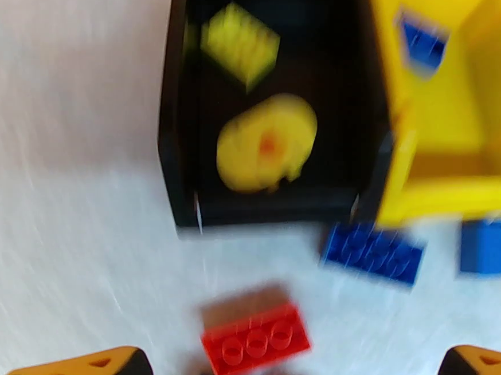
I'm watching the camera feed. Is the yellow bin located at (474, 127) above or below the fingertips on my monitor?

above

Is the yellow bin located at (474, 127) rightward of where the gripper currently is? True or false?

true

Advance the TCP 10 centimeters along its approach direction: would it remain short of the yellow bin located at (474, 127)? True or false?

true

